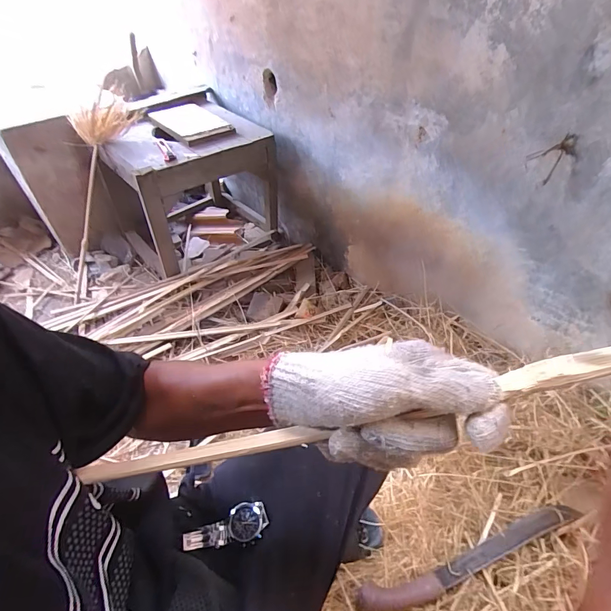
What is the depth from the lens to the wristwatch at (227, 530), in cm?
40.8
